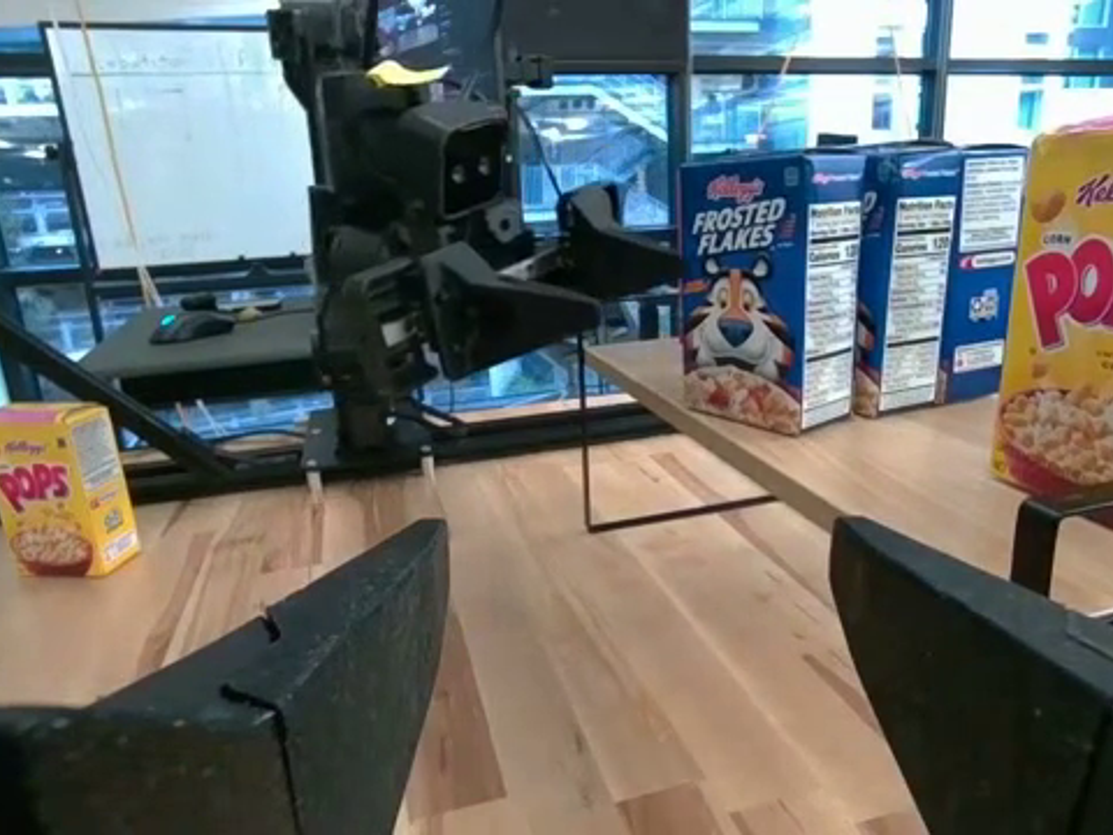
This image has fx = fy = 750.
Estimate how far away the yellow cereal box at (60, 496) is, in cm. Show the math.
Physical size ≈ 13.1 cm
Opposite edges: (37, 403), (81, 577)
Apparent size = √((81 − 37)² + (577 − 403)²) = 179 px
Distance = focal length × physical size ÷ apparent size = 750 × 13.1 ÷ 179 = 54.9 cm
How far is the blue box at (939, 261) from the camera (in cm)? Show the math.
Physical size ≈ 11.9 cm
Opposite edges: (934, 402), (944, 147)
Apparent size = √((944 − 934)² + (402 − 147)²) = 255 px
Distance = focal length × physical size ÷ apparent size = 750 × 11.9 ÷ 255 = 35.0 cm
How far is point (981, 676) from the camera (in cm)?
7.2
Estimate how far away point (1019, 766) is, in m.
0.067
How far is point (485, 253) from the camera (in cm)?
36.8
